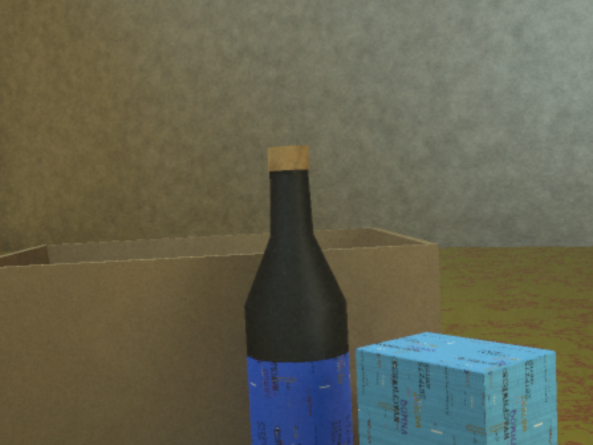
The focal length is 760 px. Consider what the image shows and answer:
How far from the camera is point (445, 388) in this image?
1.316 ft

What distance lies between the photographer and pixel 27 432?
601mm

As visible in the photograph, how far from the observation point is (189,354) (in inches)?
23.93

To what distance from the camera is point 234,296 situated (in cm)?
60.9

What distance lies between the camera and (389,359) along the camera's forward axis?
1.414 ft

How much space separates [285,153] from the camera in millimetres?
540

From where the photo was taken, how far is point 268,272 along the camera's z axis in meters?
0.54
